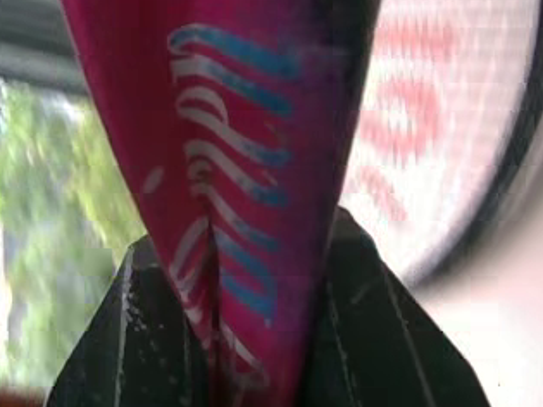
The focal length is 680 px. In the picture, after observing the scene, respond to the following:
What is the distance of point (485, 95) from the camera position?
1.381 ft

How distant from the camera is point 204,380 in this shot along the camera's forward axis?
0.204ft

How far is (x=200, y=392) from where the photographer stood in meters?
0.061

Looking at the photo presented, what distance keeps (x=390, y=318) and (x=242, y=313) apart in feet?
0.047

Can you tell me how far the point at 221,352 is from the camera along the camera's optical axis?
6.6 centimetres

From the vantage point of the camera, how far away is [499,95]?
1.355 ft

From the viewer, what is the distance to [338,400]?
6.2 centimetres

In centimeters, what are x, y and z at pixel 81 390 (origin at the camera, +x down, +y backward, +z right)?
(1.7, -6.0, -1.7)

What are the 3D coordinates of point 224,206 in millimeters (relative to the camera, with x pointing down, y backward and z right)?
(0, -60, -4)

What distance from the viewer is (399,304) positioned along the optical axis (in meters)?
0.069

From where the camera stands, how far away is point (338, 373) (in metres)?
0.063

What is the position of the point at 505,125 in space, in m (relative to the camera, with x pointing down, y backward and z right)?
(-0.044, -0.406, 0.130)

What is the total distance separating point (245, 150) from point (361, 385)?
0.074 feet

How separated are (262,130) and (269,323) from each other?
0.061ft

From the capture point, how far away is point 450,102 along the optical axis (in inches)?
17.38
